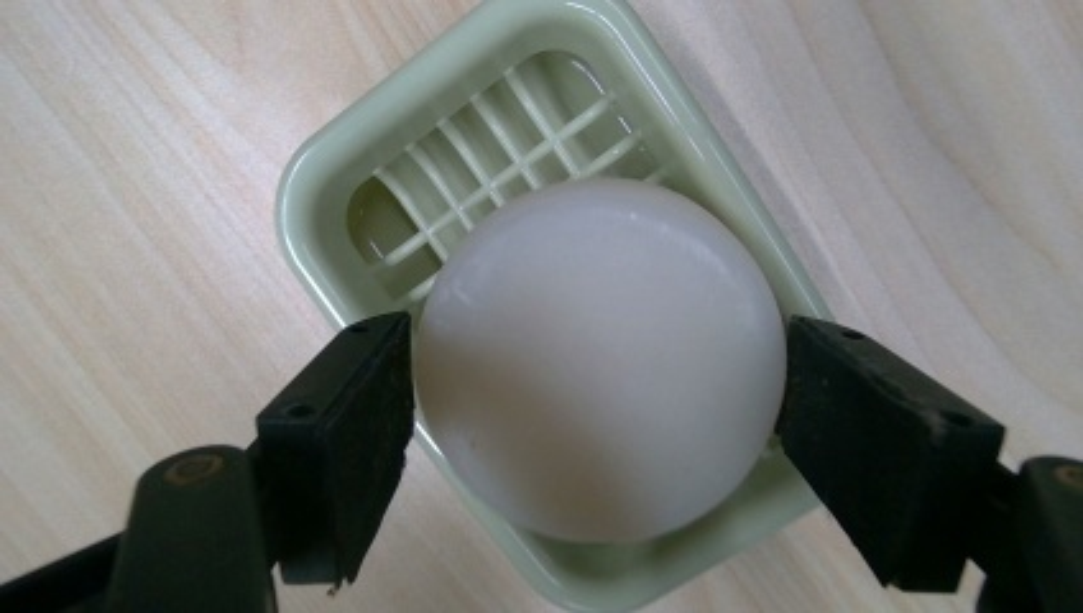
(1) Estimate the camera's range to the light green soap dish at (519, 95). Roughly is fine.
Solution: 12 centimetres
